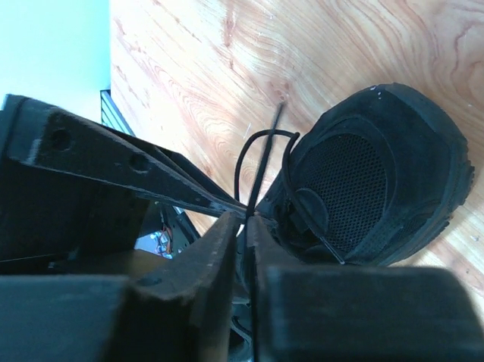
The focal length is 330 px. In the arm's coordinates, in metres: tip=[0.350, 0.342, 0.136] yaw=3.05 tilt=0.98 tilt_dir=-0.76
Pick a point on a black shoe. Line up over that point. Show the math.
Black shoe: at (370, 187)
Going straight down, the gripper lands at: (311, 193)
Error right in the image ≈ 0.030 m
Error up in the image ≈ 0.011 m
Image right, in the arm's axes = (cos(yaw), sin(yaw)) = (cos(3.05), sin(3.05)) = (-0.996, 0.091)
Image up, in the arm's axes = (-sin(yaw), cos(yaw)) = (-0.091, -0.996)
Move = error right × image right + error up × image up = 0.030 × (-0.996, 0.091) + 0.011 × (-0.091, -0.996) = (-0.031, -0.008) m
New position = tip + move = (0.350, 0.342) + (-0.031, -0.008) = (0.319, 0.334) m
Distance to move = √((-0.031)² + (-0.008)²) = 0.032 m
Already lined up (within 0.02 m)? 0.032 ≥ 0.02, so no
